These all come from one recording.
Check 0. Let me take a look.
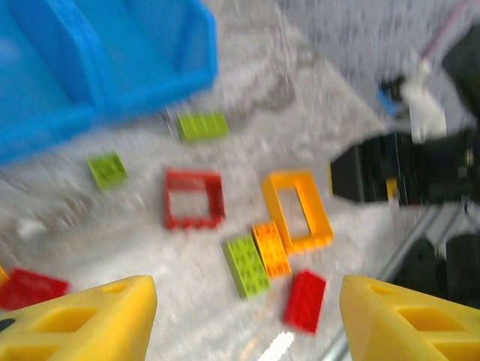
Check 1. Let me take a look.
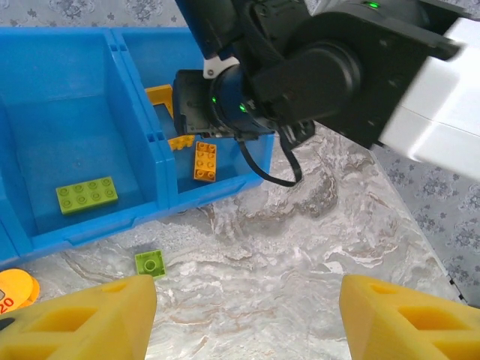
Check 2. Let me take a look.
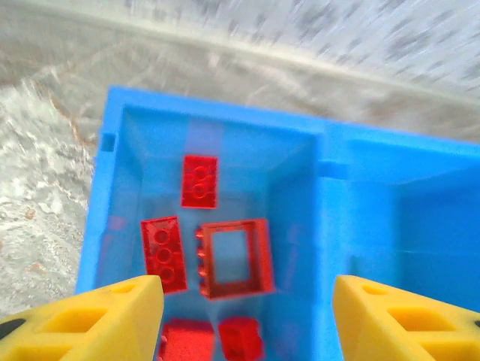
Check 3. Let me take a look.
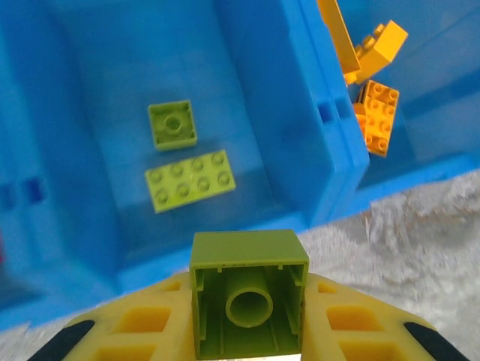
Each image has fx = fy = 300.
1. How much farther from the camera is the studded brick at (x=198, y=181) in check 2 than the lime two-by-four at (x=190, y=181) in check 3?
4 cm
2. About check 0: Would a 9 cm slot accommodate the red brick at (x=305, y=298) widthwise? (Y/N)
Y
